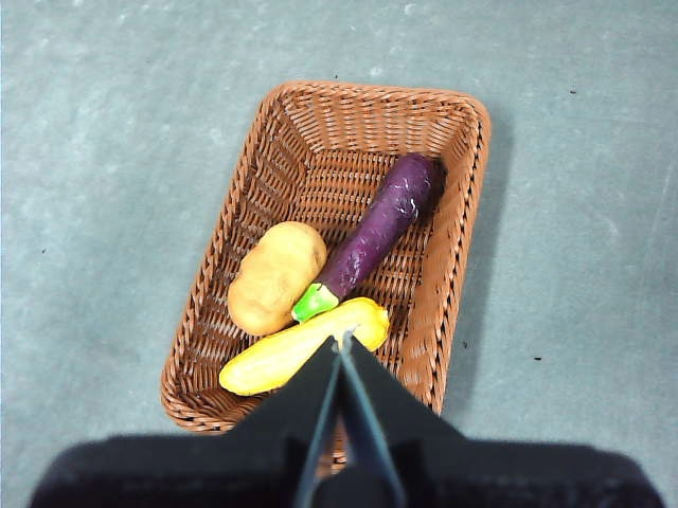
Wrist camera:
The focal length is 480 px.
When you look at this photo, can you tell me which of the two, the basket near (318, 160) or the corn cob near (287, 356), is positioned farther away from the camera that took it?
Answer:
basket
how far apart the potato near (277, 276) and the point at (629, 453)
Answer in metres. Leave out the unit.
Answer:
0.271
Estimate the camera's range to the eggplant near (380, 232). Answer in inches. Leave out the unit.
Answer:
13.9
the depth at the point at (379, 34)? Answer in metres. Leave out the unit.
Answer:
0.495
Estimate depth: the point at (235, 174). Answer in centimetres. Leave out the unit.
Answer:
38.9
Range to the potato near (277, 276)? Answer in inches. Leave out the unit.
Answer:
13.4
